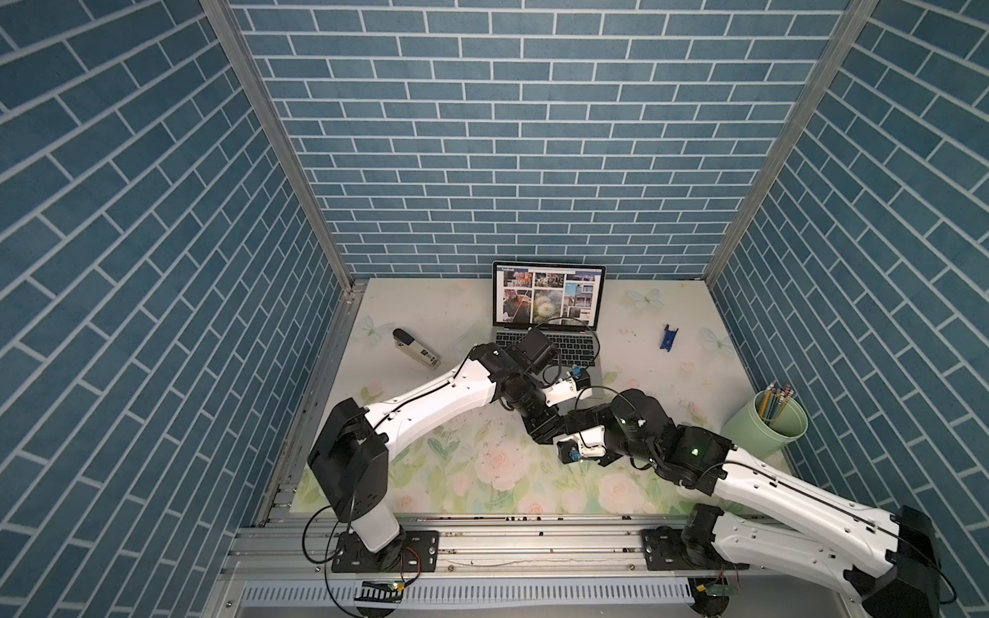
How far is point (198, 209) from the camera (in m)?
0.671
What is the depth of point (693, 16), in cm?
72.9
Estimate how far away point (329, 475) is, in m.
0.462
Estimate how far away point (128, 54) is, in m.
0.546
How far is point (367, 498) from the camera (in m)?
0.454
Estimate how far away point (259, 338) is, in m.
0.838
